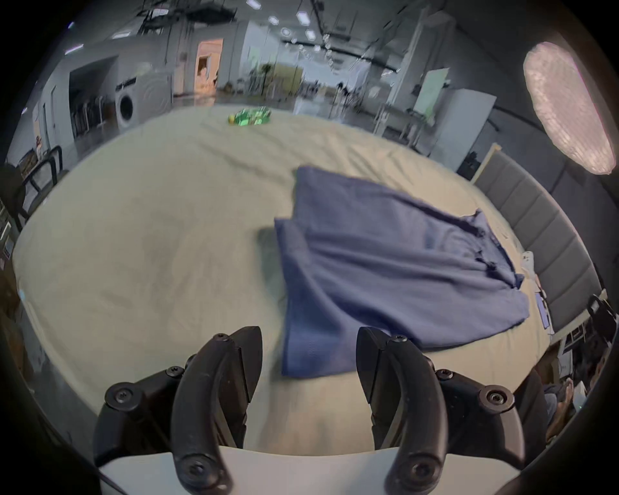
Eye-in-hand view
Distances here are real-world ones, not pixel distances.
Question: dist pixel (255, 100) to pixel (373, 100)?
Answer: 161.1 in

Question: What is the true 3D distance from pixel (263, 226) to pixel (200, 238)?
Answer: 3.0 in

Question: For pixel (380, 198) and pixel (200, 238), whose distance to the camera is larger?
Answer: Pixel (380, 198)

